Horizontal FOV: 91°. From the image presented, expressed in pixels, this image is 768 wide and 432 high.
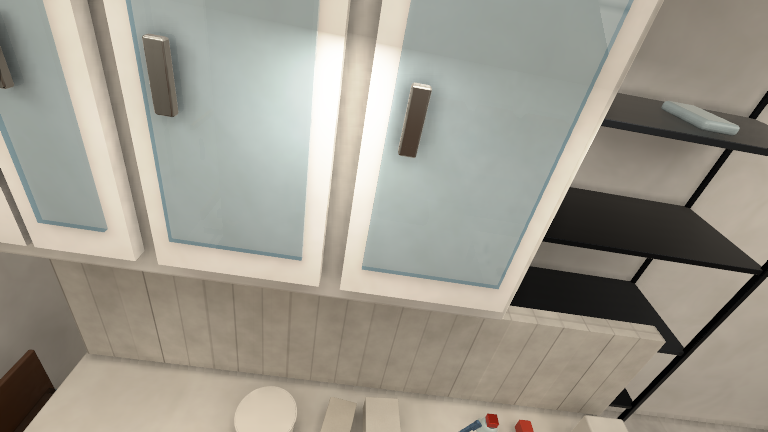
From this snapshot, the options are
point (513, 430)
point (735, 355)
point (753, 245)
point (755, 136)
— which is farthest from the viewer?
point (735, 355)

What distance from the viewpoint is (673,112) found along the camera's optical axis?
1492 millimetres

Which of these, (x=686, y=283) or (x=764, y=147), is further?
(x=686, y=283)

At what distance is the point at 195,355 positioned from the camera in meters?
1.826

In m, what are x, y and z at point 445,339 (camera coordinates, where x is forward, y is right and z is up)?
(1.722, 0.281, -0.565)

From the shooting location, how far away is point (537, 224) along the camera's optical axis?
93.2 cm

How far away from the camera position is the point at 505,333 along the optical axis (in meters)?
1.691

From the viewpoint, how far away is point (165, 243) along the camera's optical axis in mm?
990

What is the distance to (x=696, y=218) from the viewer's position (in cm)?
194.0

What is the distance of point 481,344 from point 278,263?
1.126 meters

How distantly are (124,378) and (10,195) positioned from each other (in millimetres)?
1211

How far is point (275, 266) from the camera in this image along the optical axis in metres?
1.026

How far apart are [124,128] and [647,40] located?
1.950 m

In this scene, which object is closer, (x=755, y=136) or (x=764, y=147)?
(x=764, y=147)

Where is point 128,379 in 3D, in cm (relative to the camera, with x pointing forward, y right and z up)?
(177.6, -120.5, -77.1)

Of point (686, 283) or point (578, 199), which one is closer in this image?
point (578, 199)

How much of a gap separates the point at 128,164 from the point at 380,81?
657 millimetres

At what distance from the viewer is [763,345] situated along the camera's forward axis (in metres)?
2.654

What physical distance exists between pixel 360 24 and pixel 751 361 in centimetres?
368.7

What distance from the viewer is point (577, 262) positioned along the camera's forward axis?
2.278 meters

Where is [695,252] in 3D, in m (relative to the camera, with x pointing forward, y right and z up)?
(1.640, 1.357, -0.159)

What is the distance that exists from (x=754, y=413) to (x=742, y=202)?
7.630ft

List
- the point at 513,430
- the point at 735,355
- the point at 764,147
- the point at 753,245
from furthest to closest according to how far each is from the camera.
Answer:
the point at 735,355, the point at 753,245, the point at 513,430, the point at 764,147
